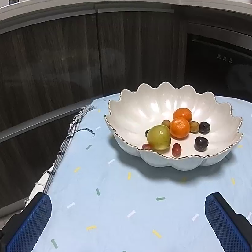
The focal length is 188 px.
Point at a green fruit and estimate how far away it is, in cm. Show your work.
Pixel: (159, 137)
Endpoints: (147, 141), (170, 137)
Apparent size = sqrt((170 - 147)**2 + (141 - 137)**2) = 23 px
Physical size ~ 4.4 cm
Distance = focal length * physical size / apparent size = 188 * 4.4 / 23 = 36.0 cm
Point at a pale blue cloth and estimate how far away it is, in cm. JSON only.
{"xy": [145, 226], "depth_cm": 24.9}
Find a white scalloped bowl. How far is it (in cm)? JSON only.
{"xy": [216, 115], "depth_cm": 41.0}
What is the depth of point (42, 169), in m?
0.698
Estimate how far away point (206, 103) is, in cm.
43.5
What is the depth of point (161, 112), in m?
0.468
